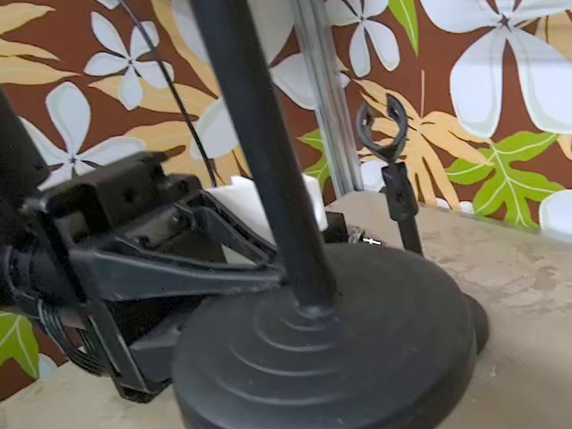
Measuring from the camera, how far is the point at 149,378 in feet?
0.808

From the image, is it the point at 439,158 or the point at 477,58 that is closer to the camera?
the point at 477,58

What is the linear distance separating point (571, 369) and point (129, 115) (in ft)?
1.891

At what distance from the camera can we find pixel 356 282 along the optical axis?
0.198 m

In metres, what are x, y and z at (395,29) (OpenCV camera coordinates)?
(0.151, -0.224, 0.714)

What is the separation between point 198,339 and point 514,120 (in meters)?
0.537

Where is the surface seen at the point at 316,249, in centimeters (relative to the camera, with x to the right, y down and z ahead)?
(1.2, 1.2, 18.5)

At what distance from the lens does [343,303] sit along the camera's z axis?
19.0 cm

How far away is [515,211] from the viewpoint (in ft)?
2.143

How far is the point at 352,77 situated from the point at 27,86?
0.413 metres

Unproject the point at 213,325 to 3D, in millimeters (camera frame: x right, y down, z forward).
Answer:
(-26, 40, 202)

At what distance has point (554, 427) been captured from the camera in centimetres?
34.2

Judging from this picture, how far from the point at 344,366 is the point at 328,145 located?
0.734m

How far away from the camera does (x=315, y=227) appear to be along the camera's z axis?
18.3 cm

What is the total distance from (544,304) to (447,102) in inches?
12.12

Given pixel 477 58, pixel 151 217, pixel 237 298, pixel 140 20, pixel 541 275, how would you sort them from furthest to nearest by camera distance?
pixel 140 20, pixel 477 58, pixel 541 275, pixel 151 217, pixel 237 298

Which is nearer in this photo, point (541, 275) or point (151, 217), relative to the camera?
point (151, 217)

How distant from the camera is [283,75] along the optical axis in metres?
0.829

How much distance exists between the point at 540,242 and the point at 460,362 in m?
0.472

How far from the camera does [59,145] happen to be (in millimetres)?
674

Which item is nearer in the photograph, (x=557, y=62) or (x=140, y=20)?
(x=557, y=62)

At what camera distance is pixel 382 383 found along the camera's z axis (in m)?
0.157

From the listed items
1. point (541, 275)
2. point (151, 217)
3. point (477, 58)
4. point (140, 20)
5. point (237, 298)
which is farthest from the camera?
point (140, 20)
